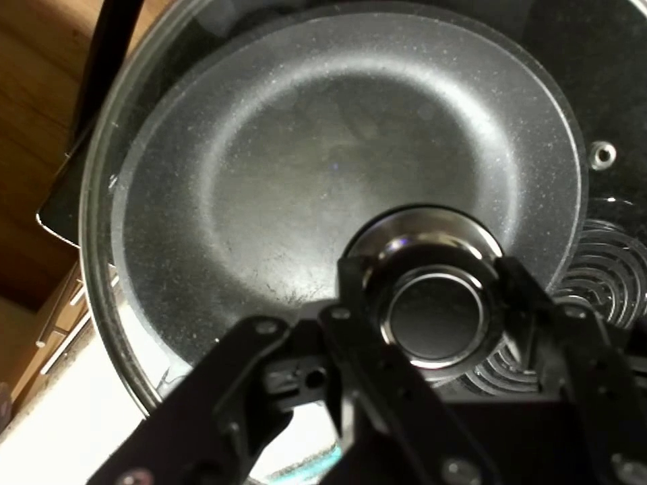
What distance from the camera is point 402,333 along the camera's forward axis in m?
0.159

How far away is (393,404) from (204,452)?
1.28 inches

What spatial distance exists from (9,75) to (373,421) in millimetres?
1258

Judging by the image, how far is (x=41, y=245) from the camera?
50.28 inches

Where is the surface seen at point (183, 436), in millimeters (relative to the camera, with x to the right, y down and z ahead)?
(-24, 33, 85)

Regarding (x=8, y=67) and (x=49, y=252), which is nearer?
(x=8, y=67)

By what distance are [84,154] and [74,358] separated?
23.4cm

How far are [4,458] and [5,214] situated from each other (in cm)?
90.1

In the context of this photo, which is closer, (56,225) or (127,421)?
(56,225)

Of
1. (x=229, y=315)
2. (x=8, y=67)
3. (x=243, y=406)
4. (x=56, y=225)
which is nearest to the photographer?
(x=243, y=406)

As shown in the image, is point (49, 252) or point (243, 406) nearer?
point (243, 406)

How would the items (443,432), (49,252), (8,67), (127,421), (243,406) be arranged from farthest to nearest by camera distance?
(49,252), (8,67), (127,421), (243,406), (443,432)

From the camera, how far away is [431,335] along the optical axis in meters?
0.158

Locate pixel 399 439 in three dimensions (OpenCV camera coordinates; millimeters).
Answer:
(12, 30, 75)

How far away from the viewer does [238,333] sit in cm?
11.5

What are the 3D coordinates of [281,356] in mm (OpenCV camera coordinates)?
(-10, 26, 113)

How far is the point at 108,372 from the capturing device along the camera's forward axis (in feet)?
1.493

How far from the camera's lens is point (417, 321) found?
0.158m

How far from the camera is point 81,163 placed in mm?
302

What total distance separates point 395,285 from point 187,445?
0.299 ft

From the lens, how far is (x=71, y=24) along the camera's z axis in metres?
1.040

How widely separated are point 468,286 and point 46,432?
48.6 cm

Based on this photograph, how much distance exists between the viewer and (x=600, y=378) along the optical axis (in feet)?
0.299
